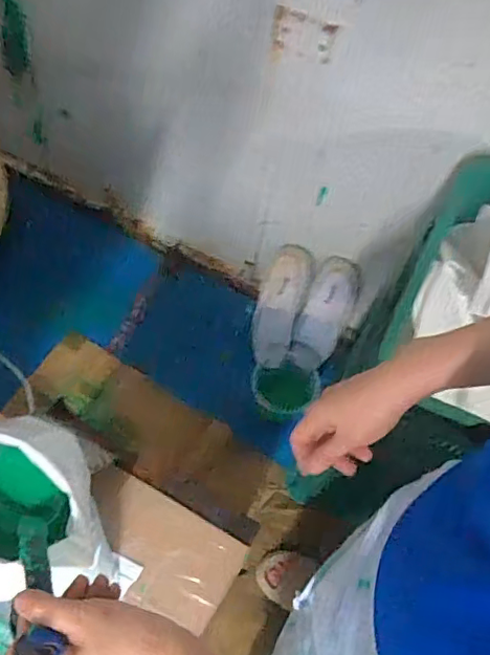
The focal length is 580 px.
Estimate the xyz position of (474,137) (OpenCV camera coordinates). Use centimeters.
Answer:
(31.7, -25.2, 97.6)

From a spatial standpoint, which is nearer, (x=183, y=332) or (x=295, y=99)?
(x=295, y=99)

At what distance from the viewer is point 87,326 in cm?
133.0

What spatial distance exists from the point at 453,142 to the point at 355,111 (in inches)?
5.93

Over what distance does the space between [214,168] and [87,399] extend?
0.538 m

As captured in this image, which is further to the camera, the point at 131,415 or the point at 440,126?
the point at 131,415

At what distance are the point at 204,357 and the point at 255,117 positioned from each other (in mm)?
508

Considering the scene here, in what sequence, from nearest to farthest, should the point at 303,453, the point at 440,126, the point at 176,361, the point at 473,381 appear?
the point at 473,381 → the point at 303,453 → the point at 440,126 → the point at 176,361

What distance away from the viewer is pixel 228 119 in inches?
45.67

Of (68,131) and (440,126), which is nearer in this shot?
(440,126)

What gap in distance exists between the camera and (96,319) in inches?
52.85

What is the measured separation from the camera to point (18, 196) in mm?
1262

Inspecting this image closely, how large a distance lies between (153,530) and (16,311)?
0.773 meters

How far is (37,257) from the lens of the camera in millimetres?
1278

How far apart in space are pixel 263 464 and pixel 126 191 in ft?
2.283

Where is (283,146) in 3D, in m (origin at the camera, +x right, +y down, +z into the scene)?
(0.055, -0.298, 1.132)

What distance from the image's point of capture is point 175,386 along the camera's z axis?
1.363 meters

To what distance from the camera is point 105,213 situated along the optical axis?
1473 millimetres

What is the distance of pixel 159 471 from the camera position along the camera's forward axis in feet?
3.913

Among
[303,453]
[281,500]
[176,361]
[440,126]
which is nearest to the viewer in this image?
[303,453]

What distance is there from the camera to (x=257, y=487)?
1.213m

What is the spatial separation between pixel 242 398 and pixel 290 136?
55.4cm

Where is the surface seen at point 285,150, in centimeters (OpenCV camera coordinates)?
(5.9, -29.2, 113.8)
